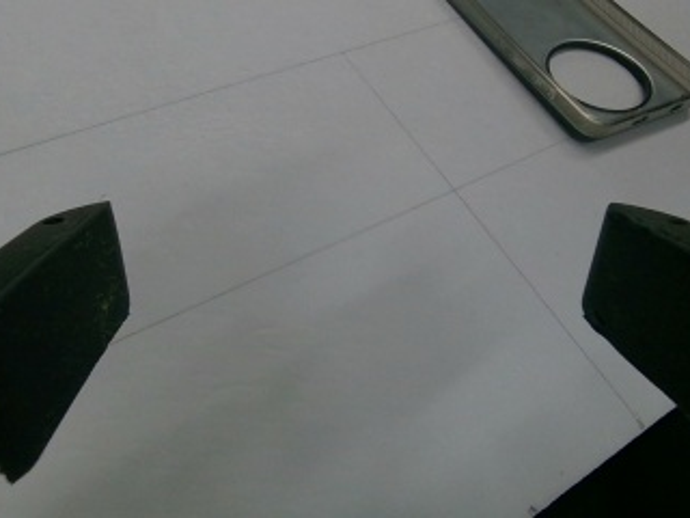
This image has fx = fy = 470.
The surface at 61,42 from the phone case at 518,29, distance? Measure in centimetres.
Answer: 23.2 centimetres.
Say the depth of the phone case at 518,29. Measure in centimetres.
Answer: 25.7 centimetres.
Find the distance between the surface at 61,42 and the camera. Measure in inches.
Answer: 8.2 inches.
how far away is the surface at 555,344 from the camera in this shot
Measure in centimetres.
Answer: 17.0 centimetres.
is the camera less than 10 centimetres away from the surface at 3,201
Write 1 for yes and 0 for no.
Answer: 0
